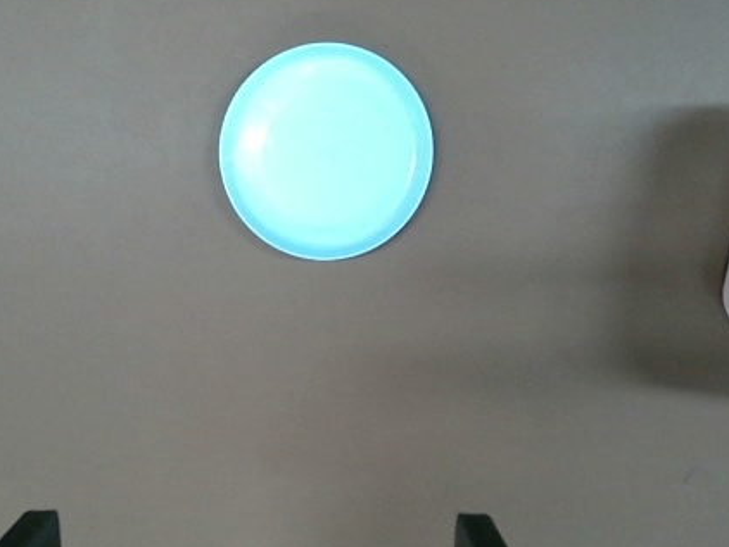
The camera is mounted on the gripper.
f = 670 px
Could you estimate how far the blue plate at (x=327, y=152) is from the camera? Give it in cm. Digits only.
59.5

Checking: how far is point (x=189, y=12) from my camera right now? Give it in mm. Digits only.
579

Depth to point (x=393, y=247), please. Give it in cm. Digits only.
61.6

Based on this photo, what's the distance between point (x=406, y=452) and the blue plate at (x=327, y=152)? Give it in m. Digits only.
0.292

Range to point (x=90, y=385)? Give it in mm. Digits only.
617

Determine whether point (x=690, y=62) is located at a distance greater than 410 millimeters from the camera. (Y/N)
Y

